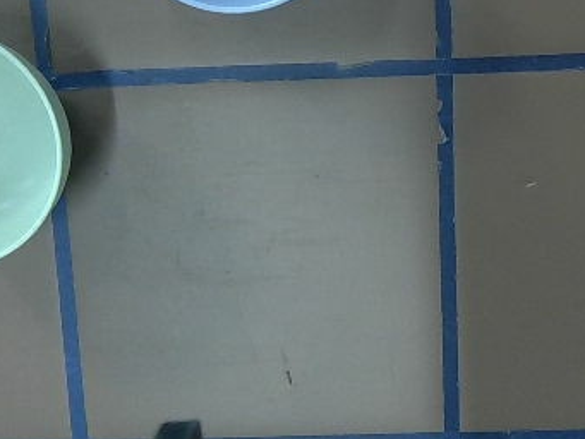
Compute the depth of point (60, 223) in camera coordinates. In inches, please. 20.3 in.
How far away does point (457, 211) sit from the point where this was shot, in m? It's about 0.482 m away.
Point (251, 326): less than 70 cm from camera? Yes.
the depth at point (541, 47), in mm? Estimated at 452 mm.
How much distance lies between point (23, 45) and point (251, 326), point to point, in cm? I get 22.2 cm.
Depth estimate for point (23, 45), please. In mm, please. It's roughly 494 mm from the lens.
